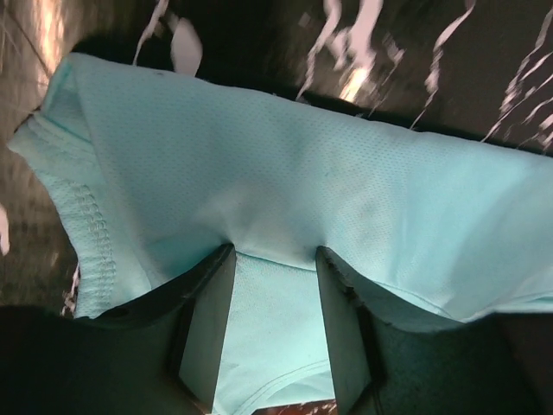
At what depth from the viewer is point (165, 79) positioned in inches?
4.01

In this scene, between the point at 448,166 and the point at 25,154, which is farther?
the point at 448,166

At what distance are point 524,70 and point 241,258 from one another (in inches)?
5.72

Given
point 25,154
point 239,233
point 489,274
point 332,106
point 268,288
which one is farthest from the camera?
point 489,274

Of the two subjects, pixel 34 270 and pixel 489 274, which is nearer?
pixel 34 270

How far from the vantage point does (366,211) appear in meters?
0.15

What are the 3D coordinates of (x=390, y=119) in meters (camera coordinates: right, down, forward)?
(0.045, -0.036, 0.135)

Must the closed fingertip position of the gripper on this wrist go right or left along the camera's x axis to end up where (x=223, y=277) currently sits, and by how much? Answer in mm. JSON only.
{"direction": "left", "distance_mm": 19}

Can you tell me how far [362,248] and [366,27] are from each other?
3.90 inches

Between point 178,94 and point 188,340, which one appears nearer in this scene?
point 188,340

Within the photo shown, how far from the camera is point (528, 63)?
13.7 centimetres

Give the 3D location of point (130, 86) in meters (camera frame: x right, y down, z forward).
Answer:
(-0.044, -0.037, 0.100)

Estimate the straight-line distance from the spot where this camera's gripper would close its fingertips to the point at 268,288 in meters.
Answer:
0.03

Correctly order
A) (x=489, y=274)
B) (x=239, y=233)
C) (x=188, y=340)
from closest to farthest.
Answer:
(x=188, y=340) → (x=239, y=233) → (x=489, y=274)

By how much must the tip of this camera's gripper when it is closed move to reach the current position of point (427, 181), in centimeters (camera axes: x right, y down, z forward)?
(7.1, -3.3, 0.6)

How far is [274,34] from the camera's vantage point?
0.10m

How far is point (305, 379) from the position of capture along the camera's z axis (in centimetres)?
24.5

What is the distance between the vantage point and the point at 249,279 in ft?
0.54

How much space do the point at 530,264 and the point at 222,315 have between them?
20.0 cm

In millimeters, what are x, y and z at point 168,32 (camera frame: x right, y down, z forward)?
(-31, -51, 96)

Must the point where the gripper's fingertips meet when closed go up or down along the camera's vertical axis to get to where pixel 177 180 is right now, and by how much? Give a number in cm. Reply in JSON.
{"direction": "up", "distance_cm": 3.0}

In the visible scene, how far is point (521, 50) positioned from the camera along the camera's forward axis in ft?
0.43

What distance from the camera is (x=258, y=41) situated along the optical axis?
10.4cm

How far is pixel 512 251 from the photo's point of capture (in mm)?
202

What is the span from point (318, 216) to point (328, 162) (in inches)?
1.03

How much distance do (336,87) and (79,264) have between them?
0.390 feet
